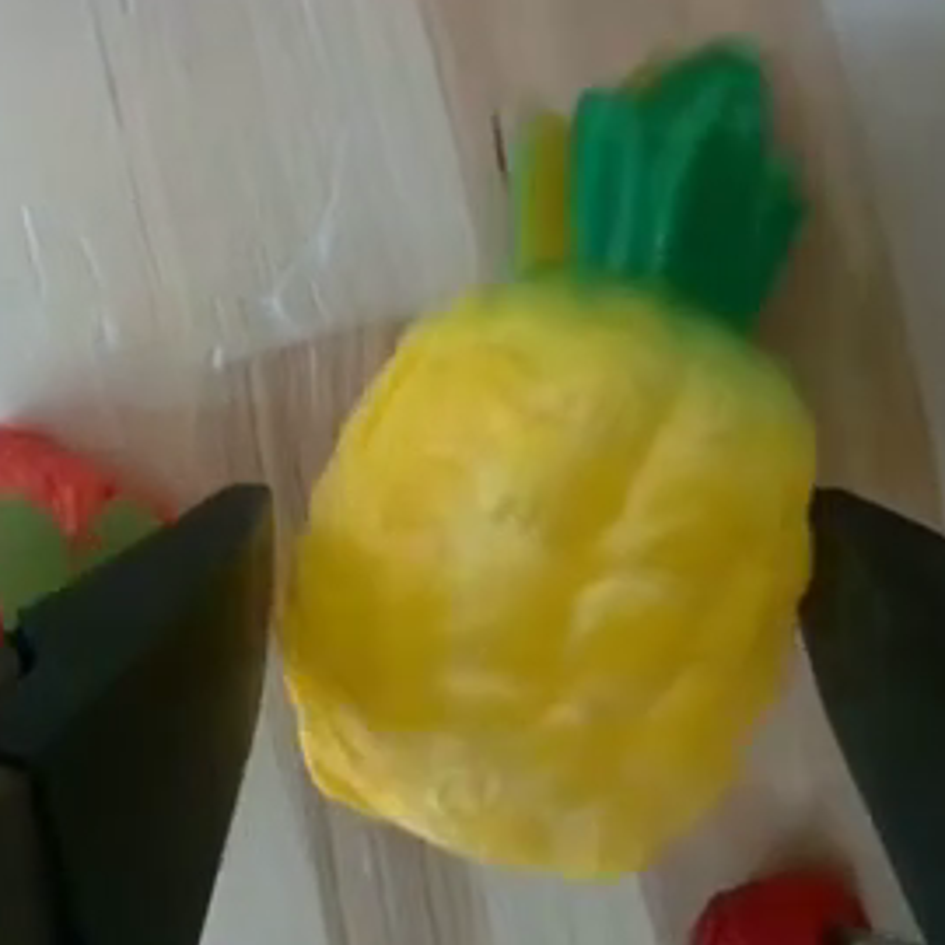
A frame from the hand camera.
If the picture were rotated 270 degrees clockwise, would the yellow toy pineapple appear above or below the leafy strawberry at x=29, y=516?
Above
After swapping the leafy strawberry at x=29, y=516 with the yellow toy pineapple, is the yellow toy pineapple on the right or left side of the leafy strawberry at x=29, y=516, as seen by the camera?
Left
